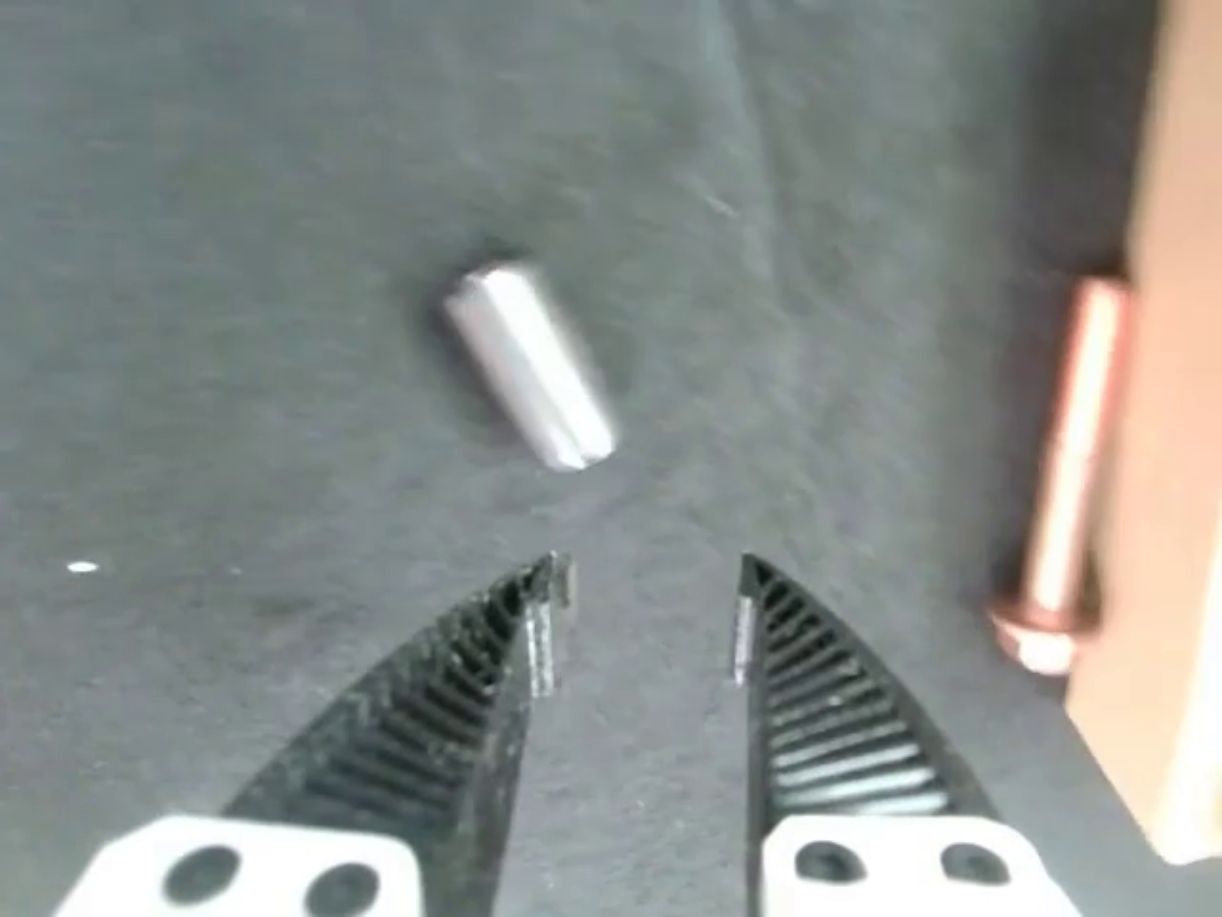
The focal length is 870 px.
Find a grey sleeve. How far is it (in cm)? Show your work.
Position in the image: (531, 363)
Edges: (478, 270), (593, 463)
Size in the image = sqrt((593 - 478)^2 + (463 - 270)^2) = 225 px
Real size: about 4.8 cm
Distance = focal length * real size / size in the image = 870 * 4.8 / 225 = 18.6 cm
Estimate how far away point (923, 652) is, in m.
0.221
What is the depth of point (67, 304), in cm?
16.5
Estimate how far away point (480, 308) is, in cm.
17.3
